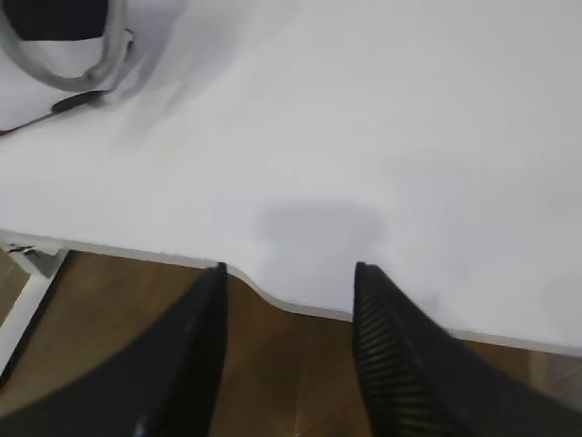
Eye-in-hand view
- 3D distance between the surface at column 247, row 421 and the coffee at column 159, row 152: Not in this picture
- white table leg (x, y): column 27, row 291
